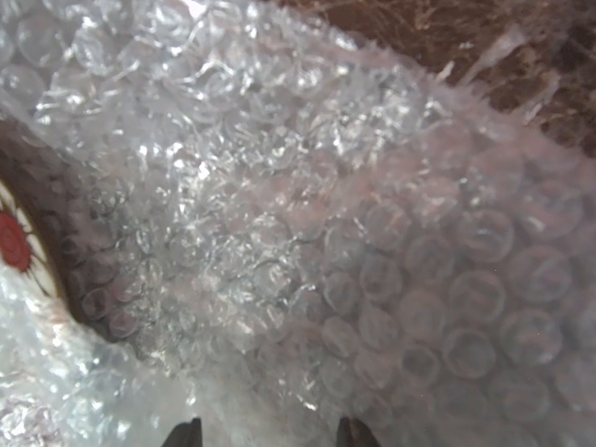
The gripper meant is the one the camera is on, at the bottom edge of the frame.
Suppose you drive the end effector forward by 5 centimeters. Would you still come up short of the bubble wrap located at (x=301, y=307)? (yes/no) no
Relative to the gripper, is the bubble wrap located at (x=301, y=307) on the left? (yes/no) no
